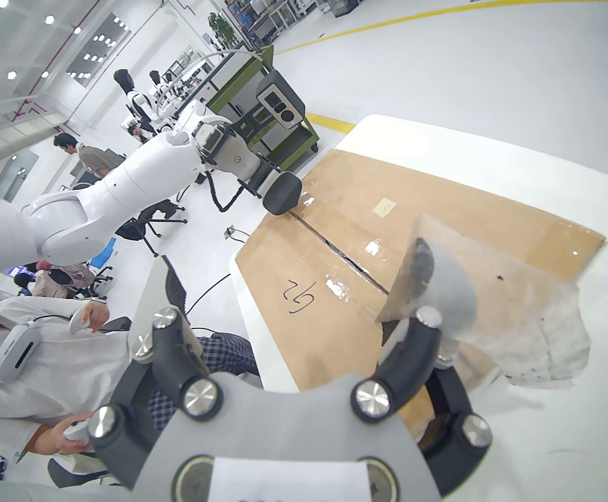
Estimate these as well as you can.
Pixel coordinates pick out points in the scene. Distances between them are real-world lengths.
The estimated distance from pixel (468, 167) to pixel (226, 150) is 0.39 m.
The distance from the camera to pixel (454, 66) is 1.42 m.
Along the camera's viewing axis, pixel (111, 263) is 3.76 m out.
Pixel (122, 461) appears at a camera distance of 0.05 m.
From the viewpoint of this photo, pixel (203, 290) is 1.85 m away.
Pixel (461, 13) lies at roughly 1.63 m from the camera.
